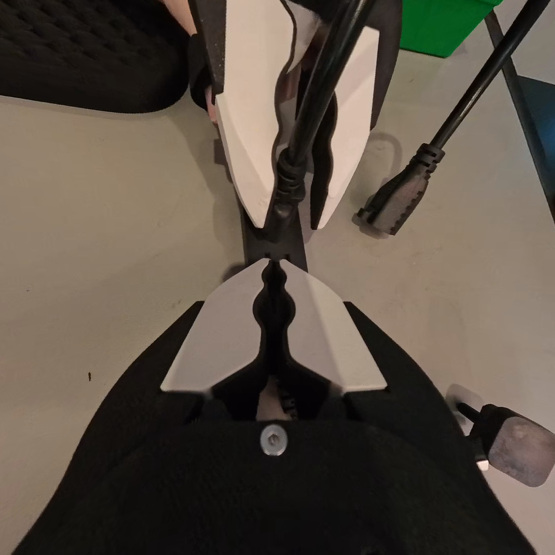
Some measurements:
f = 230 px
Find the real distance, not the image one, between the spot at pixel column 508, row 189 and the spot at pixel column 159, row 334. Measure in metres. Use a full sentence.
The Euclidean distance from the spot at pixel column 508, row 189 to the spot at pixel column 159, row 334 measures 0.357 m.
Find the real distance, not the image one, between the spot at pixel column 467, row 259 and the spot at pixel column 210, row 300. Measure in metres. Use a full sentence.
The Euclidean distance from the spot at pixel column 467, row 259 to the spot at pixel column 210, row 300 measures 0.233 m.
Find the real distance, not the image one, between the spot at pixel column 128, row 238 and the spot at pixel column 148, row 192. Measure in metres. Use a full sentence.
The Euclidean distance from the spot at pixel column 128, row 238 to the spot at pixel column 148, row 192 measures 0.037 m.
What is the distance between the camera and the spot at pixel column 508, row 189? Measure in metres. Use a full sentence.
The depth at the spot at pixel column 508, row 189 is 0.246 m.
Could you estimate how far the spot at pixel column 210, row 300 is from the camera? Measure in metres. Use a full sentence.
The z-distance from the camera to the spot at pixel column 210, row 300 is 0.098 m.
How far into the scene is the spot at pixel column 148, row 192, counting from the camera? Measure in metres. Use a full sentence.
The depth at the spot at pixel column 148, row 192 is 0.166 m.
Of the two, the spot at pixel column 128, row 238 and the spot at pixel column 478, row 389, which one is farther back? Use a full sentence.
In this photo, of the spot at pixel column 128, row 238 and the spot at pixel column 478, row 389, the more distant one is the spot at pixel column 478, row 389.
